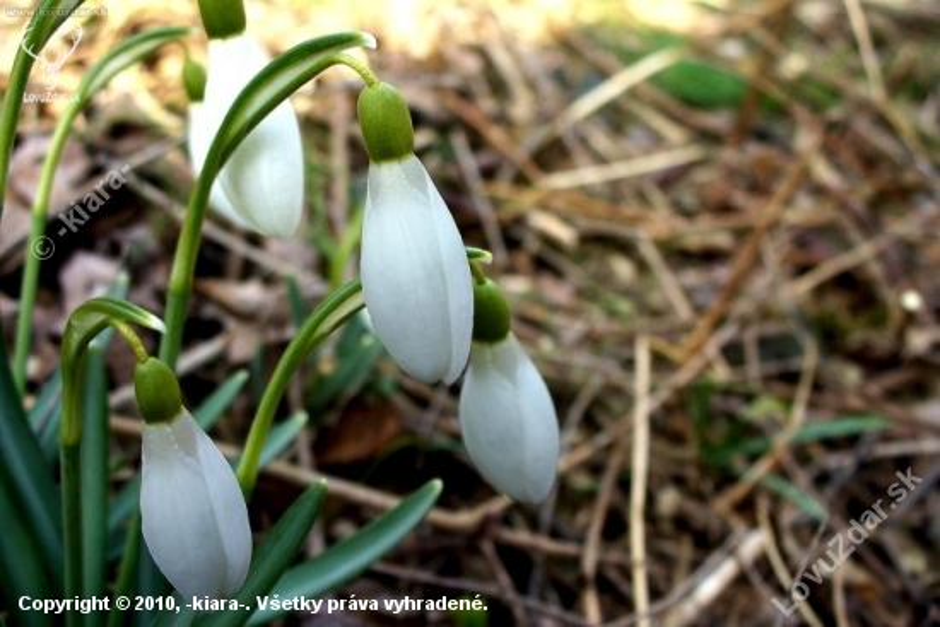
Is it the white flower bell at (411, 251) or the narrow green leaf at (94, 477) that's farther from the camera? Use a full sentence.
Between the white flower bell at (411, 251) and the narrow green leaf at (94, 477), the greater distance from the camera belongs to the narrow green leaf.

How long is the white flower bell at (411, 251) in actual size? A rough figure will do. Use a full sentence.
The length of the white flower bell at (411, 251) is about 3 centimetres.

How wide is the white flower bell at (411, 251) where the fingers would close on it? A rough figure will do. Use a full sentence.
To fit around the white flower bell at (411, 251), the fingers should spread 1 centimetre.

